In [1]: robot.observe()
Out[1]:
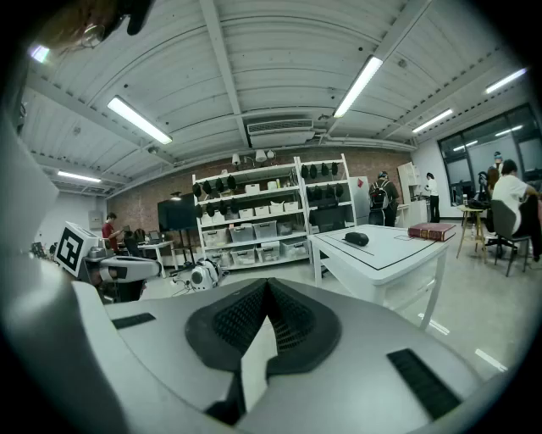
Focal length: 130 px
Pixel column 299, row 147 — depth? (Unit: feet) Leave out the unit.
9.2

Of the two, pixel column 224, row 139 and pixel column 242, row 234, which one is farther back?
pixel column 224, row 139

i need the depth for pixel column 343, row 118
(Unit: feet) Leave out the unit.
7.3

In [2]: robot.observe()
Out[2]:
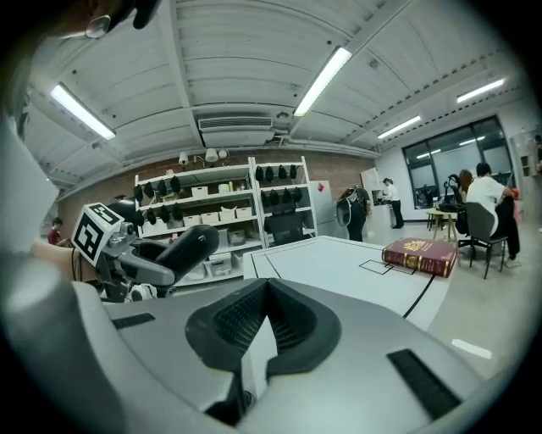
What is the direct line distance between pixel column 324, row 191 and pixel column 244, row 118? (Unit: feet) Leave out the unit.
6.6

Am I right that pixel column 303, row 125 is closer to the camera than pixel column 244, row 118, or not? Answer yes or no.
No

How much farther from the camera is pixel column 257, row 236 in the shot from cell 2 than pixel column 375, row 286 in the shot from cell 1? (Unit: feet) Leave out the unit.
7.0

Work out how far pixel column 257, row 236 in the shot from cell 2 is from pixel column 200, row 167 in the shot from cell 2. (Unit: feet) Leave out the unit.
5.5

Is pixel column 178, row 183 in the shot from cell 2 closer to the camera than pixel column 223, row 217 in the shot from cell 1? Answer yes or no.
Yes

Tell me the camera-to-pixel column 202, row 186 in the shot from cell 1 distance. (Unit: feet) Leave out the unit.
7.2

